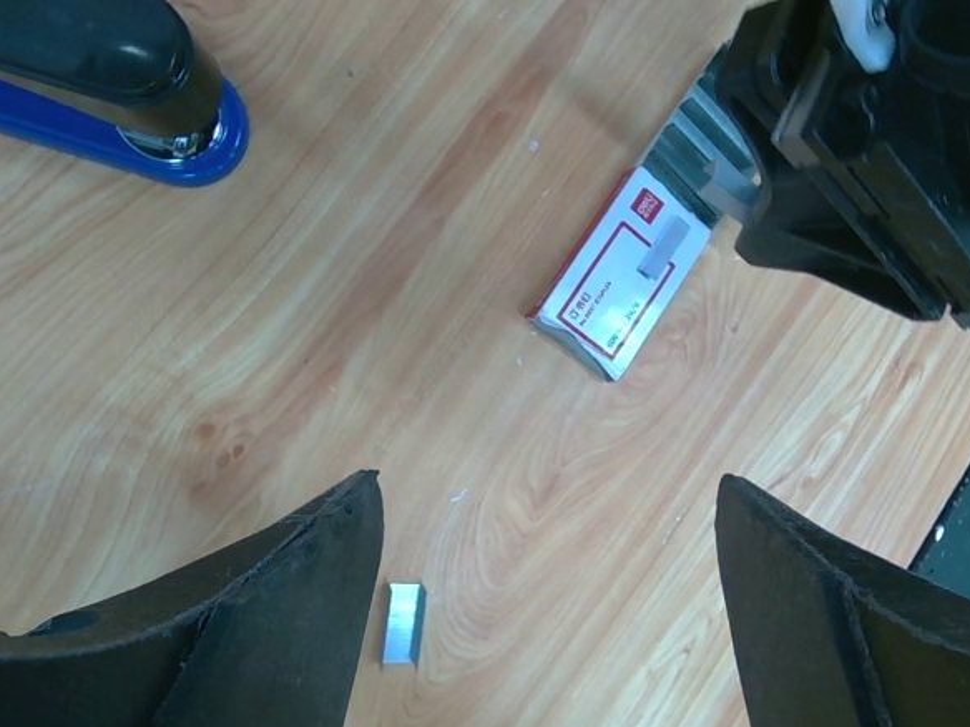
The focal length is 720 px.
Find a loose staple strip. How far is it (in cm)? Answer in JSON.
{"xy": [402, 624], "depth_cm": 25.0}
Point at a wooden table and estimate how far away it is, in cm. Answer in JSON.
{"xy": [168, 382], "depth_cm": 22.0}
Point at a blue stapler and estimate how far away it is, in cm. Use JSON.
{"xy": [37, 75], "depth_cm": 15.5}
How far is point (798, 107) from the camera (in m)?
0.136
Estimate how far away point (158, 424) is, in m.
0.220
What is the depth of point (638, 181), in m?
0.256
